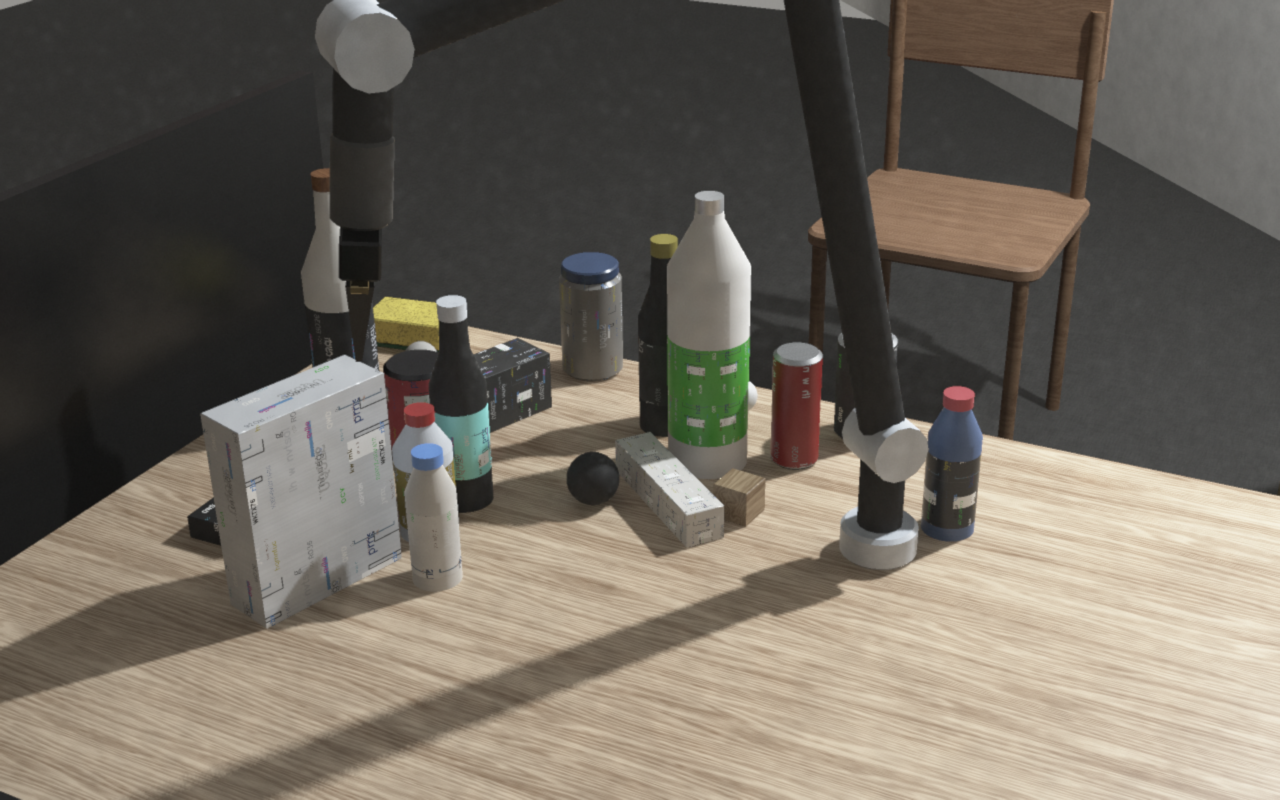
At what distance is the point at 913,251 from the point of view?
286.7 centimetres

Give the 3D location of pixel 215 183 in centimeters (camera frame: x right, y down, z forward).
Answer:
(-51.5, -26.3, 194.1)

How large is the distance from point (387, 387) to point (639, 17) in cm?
475.0

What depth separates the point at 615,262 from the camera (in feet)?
6.310

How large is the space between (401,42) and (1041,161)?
3792 millimetres

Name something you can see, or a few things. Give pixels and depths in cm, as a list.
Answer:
- bottle (708,344): 167.2 cm
- box (670,489): 165.1 cm

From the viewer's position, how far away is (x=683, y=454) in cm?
174.4

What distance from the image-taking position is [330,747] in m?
1.355

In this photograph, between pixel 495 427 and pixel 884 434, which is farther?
pixel 495 427

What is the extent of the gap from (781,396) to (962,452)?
8.92 inches

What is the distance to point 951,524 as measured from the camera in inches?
63.73

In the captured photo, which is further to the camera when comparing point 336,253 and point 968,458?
point 336,253

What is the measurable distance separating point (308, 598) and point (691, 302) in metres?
0.487

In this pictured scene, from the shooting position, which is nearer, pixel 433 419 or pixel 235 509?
pixel 235 509

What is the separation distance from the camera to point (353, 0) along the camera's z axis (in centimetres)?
117.9

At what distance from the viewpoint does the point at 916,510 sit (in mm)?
1683

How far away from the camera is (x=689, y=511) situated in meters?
1.612

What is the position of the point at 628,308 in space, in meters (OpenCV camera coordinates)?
(-0.027, -0.216, 3.783)
